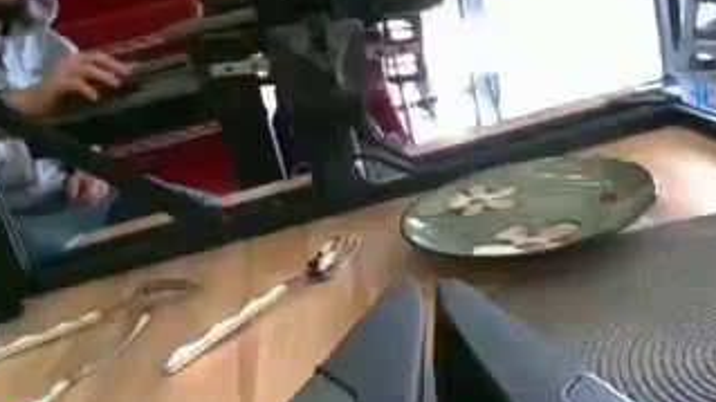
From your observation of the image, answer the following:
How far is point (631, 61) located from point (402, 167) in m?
3.186

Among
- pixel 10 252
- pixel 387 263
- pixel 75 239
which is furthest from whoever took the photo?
pixel 75 239

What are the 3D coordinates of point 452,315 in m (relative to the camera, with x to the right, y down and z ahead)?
(0.012, 0.014, 0.091)

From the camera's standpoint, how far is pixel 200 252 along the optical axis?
758 mm

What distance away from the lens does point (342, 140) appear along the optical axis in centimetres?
75.5

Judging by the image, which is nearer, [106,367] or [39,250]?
[106,367]

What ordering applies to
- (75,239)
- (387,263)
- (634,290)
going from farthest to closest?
(75,239)
(387,263)
(634,290)

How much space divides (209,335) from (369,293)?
12.6 centimetres

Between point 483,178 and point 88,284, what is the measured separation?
0.418 metres

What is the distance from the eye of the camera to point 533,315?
473mm

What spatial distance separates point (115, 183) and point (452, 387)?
0.703m

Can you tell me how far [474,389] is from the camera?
8.0 cm

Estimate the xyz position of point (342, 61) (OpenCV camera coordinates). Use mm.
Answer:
(-12, -111, 578)

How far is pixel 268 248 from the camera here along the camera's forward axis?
2.365ft

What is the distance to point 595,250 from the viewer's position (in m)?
0.537

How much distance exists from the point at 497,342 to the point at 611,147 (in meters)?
0.714

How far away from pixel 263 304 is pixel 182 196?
21.9 centimetres

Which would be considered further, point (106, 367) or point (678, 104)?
point (678, 104)

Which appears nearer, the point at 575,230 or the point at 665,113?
the point at 575,230

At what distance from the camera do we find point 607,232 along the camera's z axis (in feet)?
1.712

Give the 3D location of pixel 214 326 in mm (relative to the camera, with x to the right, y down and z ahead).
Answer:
(-114, 100, 583)

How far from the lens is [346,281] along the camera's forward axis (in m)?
0.599

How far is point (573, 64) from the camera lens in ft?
11.728
